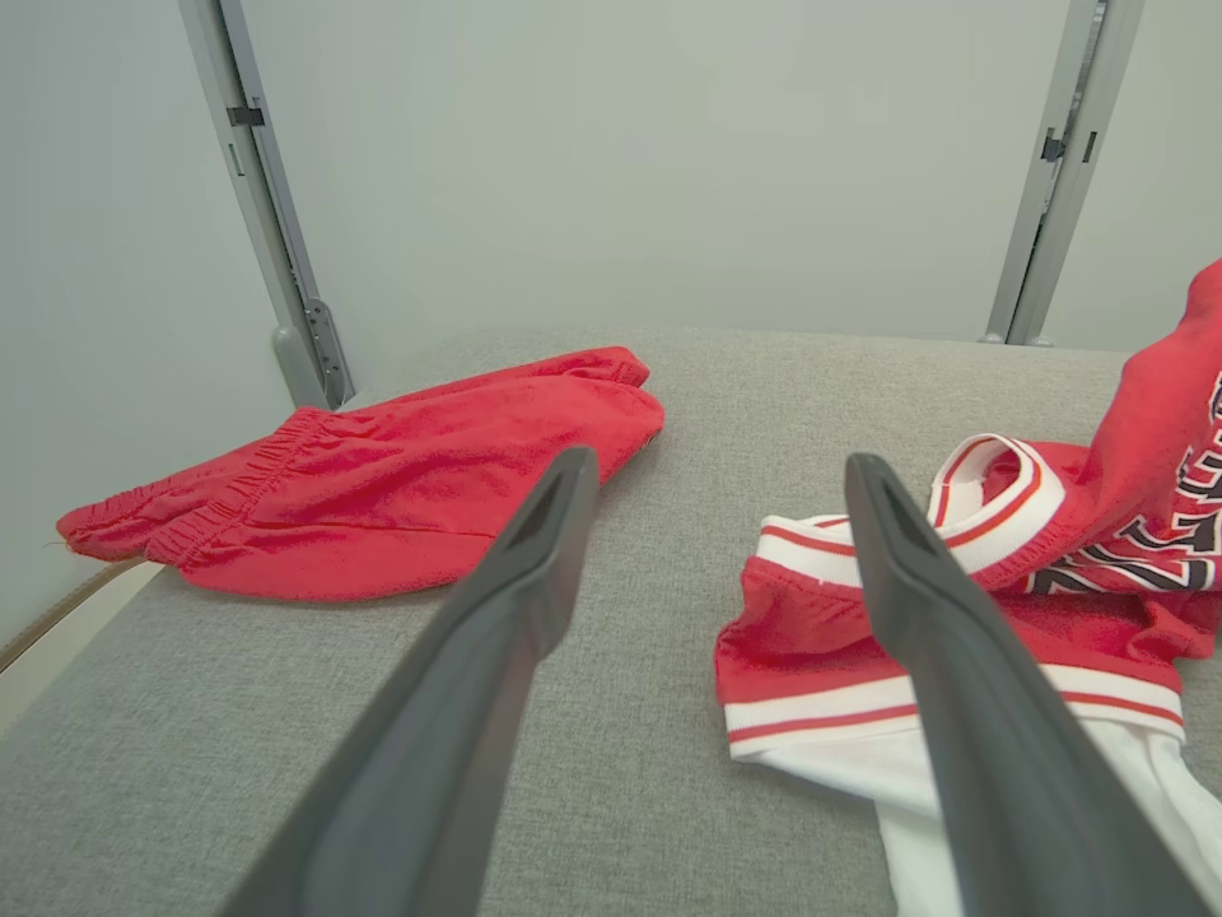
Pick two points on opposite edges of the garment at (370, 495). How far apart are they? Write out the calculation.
Actual span ≈ 28.1 cm
Edges: (86, 553), (648, 440)
Span in pixels = sqrt((648 - 86)^2 + (553 - 440)^2) = 573 px
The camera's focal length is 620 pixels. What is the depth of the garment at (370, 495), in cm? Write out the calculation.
Depth = focal length * actual span / span in pixels = 620 * 28.1 / 573 = 30.4 cm
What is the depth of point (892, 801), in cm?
19.1
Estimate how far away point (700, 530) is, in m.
0.29
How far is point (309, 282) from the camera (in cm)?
88.8
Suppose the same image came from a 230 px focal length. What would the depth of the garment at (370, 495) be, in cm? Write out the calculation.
Depth = focal length * actual span / span in pixels = 230 * 28.1 / 573 = 11.3 cm
